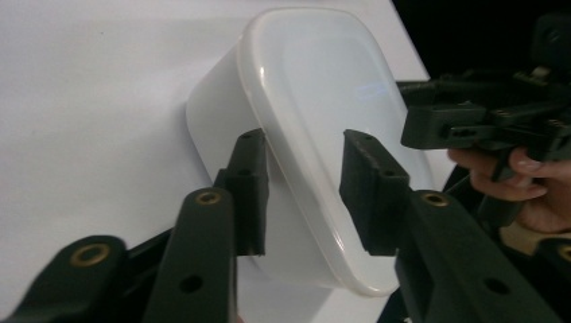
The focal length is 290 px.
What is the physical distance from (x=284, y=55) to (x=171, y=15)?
90 mm

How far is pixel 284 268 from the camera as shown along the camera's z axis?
0.133 m

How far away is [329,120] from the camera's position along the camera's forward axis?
118 mm

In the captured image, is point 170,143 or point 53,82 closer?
point 53,82

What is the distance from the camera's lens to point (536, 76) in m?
0.183

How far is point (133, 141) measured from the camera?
12.6 cm

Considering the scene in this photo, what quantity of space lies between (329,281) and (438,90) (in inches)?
5.72

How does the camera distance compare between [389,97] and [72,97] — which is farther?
[389,97]

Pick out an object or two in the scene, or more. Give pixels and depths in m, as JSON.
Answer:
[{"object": "white lidded box", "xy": [317, 121], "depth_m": 0.113}]

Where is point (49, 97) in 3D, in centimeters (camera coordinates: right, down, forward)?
(-8.9, -2.4, 10.9)

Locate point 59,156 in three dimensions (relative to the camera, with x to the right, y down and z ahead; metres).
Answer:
(-0.082, -0.002, 0.106)

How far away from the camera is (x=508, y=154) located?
148 mm

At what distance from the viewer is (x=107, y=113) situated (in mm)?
122

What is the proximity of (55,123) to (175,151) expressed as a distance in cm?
4.6

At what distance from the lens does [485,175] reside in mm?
167

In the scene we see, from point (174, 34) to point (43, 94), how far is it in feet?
0.241

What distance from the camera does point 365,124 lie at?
0.452 feet

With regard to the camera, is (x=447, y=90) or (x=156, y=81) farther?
(x=447, y=90)
